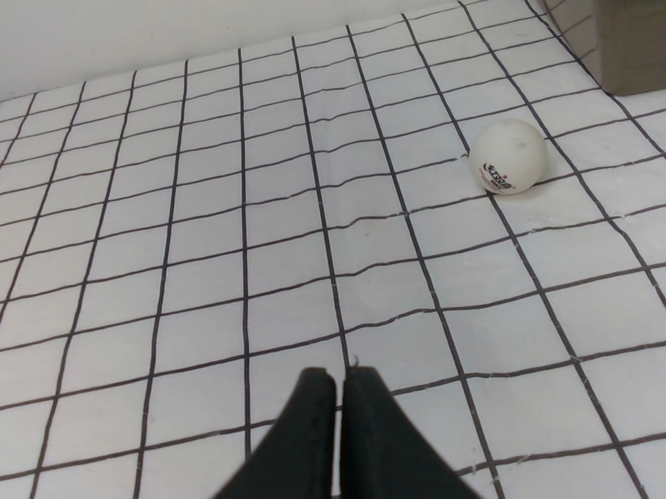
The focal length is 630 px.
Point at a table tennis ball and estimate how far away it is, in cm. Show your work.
Pixel: (508, 151)
Edges: (474, 174), (543, 139)
Size in pixels = sqrt((543 - 474)^2 + (174 - 139)^2) = 77 px
Actual size ≈ 3.8 cm
Distance from the camera = focal length * actual size / size in pixels = 630 * 3.8 / 77 = 31.1 cm
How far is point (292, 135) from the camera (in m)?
0.428
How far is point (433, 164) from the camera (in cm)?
37.5
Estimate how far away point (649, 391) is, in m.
0.244
